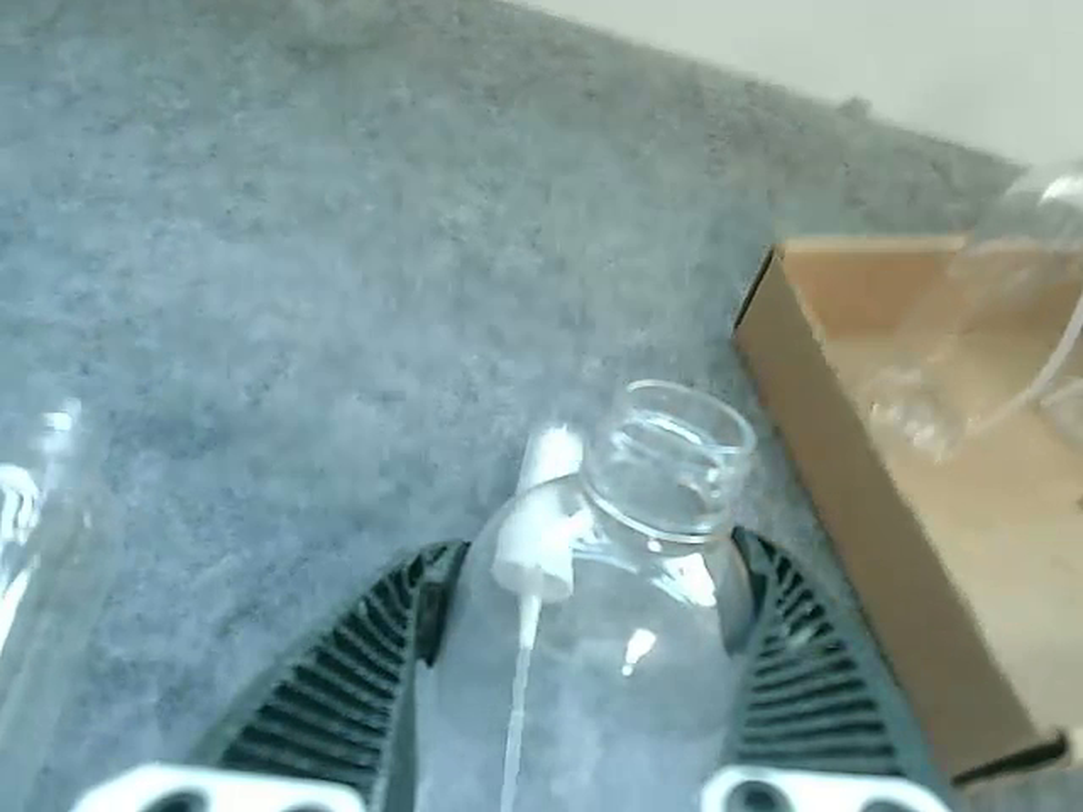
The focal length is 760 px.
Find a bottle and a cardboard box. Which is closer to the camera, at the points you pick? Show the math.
Bottle: at (599, 618), depth ≈ 10.0 cm
Cardboard box: at (990, 550), depth ≈ 22.0 cm
Comparison: 10.0 < 22.0
Closer to the camera: bottle
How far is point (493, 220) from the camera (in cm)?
28.3
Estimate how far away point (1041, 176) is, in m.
0.19
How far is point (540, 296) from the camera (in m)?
0.26
